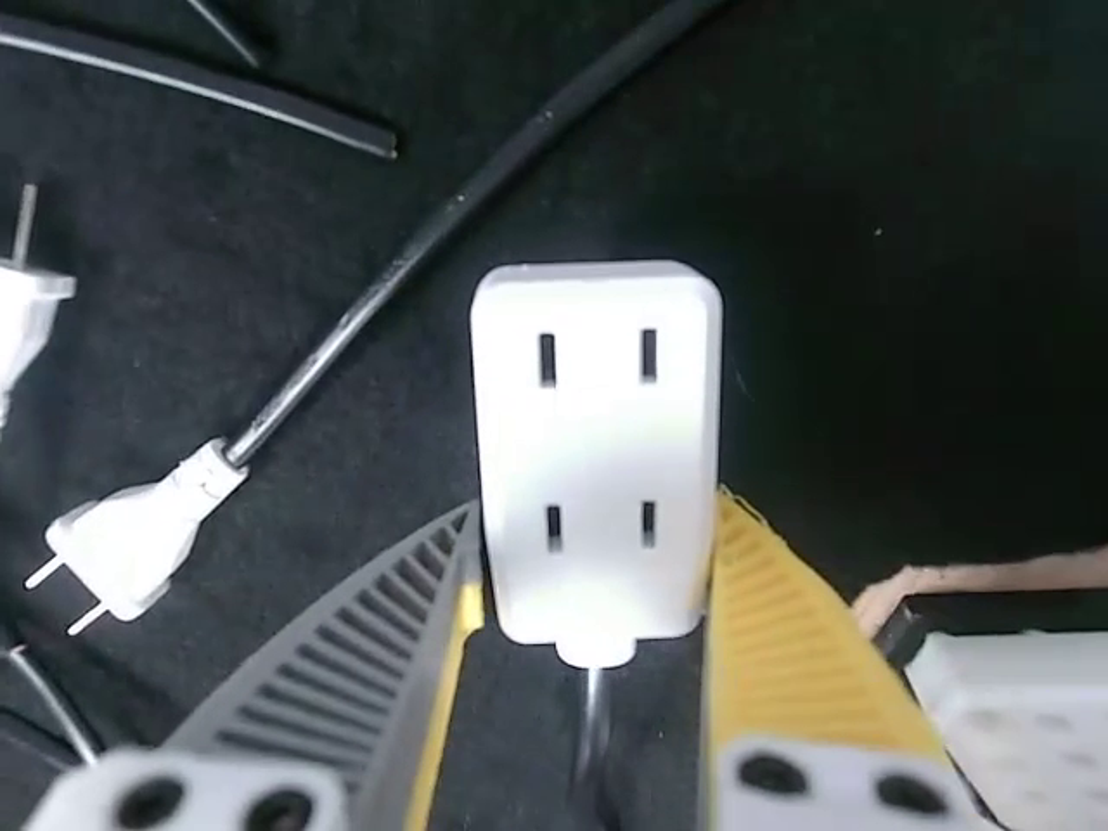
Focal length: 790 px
(1) Which way should the camera turn, right or left, for the white two-prong plug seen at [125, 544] to still be visible after whatever is at the centre of the current view has left the frame?
Solution: Left.
(2) Which is nearer the left edge of the frame, the white outlet socket block seen at [594, 354] or the white two-prong plug?
Solution: The white two-prong plug.
(3) Suppose the lens is sharp at the distance of the white two-prong plug. Is the white outlet socket block seen at [594, 354] blurry from being behind the focus or in front of the focus?
Solution: In front of the focus.
(4) Is `depth(the white outlet socket block seen at [594, 354]) - depth(the white two-prong plug)` negative or positive?
Solution: Negative.
